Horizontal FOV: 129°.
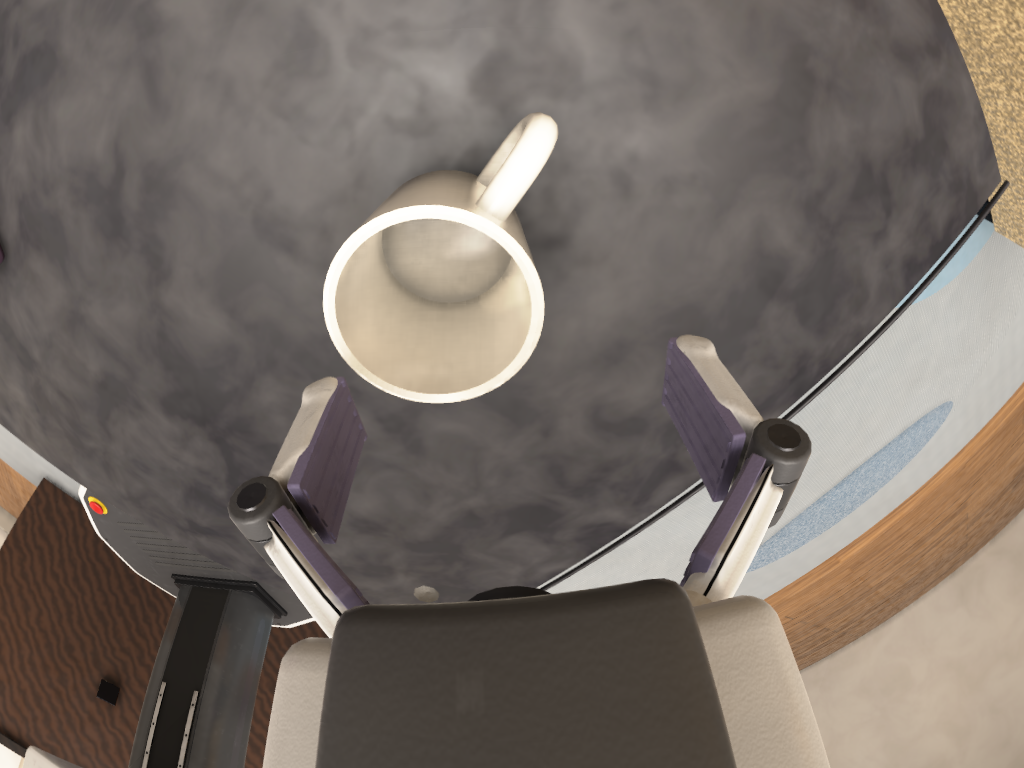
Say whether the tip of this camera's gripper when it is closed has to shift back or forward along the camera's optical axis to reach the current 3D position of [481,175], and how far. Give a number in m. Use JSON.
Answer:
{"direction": "forward", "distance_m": 0.031}

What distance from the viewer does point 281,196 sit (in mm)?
181

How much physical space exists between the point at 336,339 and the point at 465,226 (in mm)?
83

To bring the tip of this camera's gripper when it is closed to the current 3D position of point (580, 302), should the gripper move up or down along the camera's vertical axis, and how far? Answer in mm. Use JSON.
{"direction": "up", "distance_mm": 42}

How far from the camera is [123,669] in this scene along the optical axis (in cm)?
76.5

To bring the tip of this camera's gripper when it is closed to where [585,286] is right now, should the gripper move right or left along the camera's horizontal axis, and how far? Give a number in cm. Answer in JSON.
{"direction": "right", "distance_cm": 3.7}

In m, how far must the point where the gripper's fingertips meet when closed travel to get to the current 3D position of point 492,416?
0.133

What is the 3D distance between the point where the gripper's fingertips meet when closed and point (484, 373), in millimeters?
29

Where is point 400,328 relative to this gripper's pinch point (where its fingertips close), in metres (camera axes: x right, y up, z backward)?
(-0.046, 0.024, -0.048)

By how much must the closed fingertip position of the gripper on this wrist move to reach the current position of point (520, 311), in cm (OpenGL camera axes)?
(0.4, 2.8, -2.8)

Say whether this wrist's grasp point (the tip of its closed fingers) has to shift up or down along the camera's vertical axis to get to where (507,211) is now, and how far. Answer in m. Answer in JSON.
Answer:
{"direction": "up", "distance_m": 0.054}

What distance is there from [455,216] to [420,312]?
85mm

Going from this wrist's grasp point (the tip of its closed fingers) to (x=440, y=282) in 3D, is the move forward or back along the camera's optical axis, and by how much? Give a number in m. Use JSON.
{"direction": "forward", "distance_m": 0.072}

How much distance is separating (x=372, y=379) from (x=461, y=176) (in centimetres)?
8.7

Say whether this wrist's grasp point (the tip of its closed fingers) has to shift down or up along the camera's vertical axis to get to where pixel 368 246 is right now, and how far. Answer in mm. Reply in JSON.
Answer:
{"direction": "up", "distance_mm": 56}

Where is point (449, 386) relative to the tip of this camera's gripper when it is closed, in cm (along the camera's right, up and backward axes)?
(-2.2, 0.0, -2.8)

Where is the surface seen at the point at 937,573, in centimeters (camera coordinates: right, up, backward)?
(305.0, -135.8, -202.7)

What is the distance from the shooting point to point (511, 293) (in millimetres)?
185

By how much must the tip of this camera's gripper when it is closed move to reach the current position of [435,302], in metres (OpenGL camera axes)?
(-0.036, 0.040, -0.077)

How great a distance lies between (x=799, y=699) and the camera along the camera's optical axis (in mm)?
38
